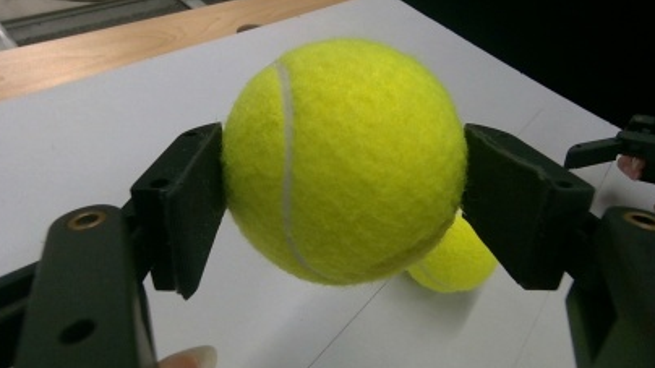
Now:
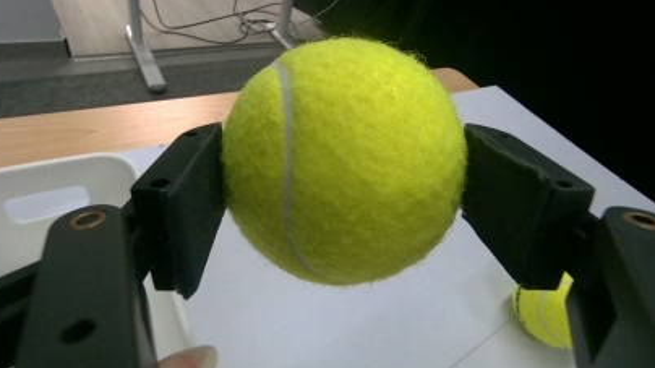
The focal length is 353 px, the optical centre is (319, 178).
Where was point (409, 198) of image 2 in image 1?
moved
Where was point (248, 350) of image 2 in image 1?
out of view
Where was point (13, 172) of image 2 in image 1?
out of view
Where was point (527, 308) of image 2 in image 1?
hidden
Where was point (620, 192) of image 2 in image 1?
[520, 87]
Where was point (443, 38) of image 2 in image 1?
out of view
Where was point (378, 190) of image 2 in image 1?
moved
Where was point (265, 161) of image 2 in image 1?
moved
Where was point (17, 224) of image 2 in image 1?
out of view
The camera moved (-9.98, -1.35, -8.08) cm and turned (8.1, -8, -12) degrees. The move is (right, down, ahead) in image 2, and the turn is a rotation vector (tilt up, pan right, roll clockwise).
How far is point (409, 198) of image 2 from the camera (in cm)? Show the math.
In image 1: it moved, so can't triangulate
Depth ≈ 8.3 cm
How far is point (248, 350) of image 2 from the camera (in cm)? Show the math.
In image 1: out of view, so can't triangulate
Depth ≈ 24.0 cm
